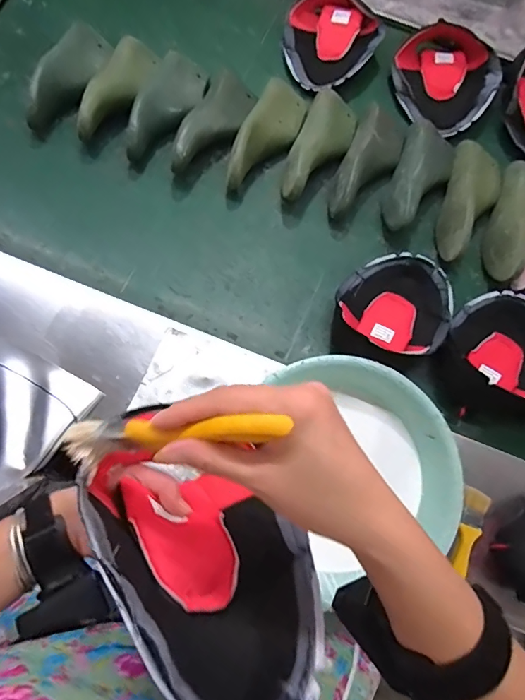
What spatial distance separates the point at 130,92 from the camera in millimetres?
841

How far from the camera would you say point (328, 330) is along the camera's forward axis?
30.39 inches

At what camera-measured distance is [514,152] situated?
85.4cm

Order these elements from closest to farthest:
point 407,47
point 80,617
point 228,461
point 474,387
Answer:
1. point 228,461
2. point 80,617
3. point 474,387
4. point 407,47

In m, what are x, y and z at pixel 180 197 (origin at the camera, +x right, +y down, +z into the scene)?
(-0.153, -0.284, 0.832)

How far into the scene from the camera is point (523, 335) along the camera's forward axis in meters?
0.763

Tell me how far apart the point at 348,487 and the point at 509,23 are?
1.126 metres

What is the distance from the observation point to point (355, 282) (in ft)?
2.519

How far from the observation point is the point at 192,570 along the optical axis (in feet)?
1.042

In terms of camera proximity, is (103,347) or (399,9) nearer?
(103,347)

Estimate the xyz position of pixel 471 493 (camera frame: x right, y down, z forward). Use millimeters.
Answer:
(321, 221, 688)

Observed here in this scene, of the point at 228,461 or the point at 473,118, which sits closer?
the point at 228,461

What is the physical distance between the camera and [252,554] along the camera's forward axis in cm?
35.4

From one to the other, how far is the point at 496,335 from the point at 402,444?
10.10 inches

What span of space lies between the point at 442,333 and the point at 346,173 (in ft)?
1.047

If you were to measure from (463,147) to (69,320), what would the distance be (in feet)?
2.516

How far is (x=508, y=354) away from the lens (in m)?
0.747

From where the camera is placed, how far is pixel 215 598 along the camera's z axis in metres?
0.308

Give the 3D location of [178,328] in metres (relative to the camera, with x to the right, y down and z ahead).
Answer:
(-0.139, -0.035, 0.735)

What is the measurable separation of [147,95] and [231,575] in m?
0.785

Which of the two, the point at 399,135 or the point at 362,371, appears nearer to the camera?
the point at 362,371

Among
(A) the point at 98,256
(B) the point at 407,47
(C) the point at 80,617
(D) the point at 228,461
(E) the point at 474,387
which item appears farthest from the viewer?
(B) the point at 407,47

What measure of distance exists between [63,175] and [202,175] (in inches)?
10.42
